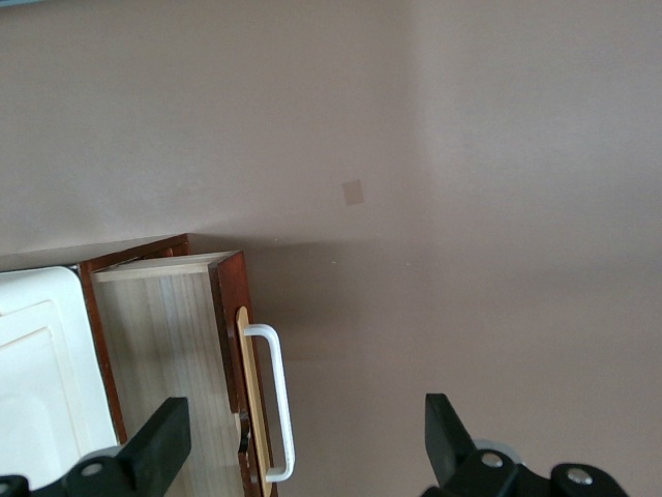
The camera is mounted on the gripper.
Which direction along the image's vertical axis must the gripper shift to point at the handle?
The answer is down.

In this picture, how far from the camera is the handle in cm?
Roughly 41.7 cm from the viewpoint.

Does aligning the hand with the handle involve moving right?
no

